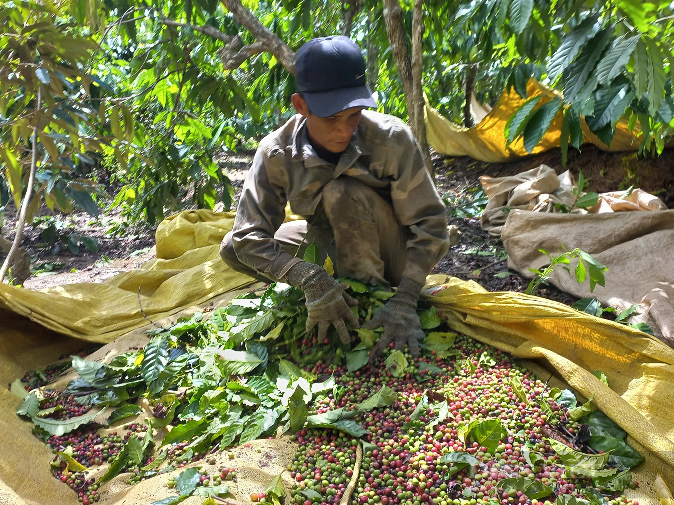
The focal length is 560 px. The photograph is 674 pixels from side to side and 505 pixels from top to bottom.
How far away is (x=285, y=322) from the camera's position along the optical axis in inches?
82.1

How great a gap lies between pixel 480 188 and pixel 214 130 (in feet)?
6.84

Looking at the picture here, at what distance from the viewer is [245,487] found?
4.71 ft

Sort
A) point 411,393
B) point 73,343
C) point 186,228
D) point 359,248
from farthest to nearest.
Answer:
point 186,228, point 73,343, point 359,248, point 411,393

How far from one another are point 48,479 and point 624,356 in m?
1.74

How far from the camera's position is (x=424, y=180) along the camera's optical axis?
2.00 metres

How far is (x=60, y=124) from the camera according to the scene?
256cm

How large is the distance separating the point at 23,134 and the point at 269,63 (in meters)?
2.36

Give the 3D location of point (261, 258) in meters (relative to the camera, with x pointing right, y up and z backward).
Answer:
(-0.26, -0.02, -1.96)

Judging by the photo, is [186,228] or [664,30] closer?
[664,30]

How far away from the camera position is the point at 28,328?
94.0 inches

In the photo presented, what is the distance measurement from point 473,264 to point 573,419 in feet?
4.77

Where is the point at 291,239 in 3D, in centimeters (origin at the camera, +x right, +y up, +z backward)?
(-20, 6, -246)

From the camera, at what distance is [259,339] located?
82.5 inches

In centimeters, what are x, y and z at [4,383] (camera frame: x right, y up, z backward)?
(-124, -49, -215)

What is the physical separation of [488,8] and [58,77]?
1735mm

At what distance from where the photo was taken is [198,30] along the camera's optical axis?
3.60 m

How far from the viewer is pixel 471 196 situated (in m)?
4.12

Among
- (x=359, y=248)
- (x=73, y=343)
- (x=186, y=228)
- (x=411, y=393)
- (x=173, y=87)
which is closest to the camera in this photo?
(x=411, y=393)

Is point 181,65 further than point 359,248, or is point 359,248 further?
point 181,65

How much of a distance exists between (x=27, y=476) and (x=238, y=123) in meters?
2.99

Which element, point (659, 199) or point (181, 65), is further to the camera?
point (181, 65)

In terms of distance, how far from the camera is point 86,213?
6.60m
